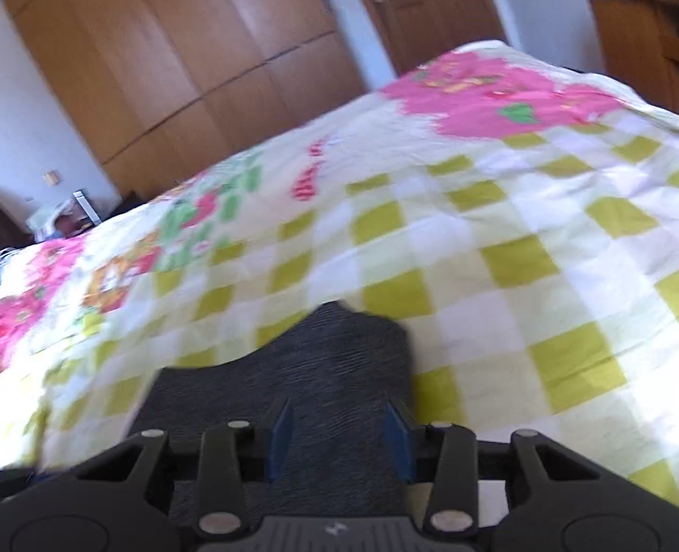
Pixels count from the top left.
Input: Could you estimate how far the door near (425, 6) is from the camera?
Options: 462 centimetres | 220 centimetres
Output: 220 centimetres
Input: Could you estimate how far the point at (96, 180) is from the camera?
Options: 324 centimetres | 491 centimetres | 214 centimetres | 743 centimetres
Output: 214 centimetres
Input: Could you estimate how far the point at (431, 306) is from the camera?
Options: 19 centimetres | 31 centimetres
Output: 31 centimetres
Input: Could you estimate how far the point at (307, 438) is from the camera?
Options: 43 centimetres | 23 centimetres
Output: 23 centimetres
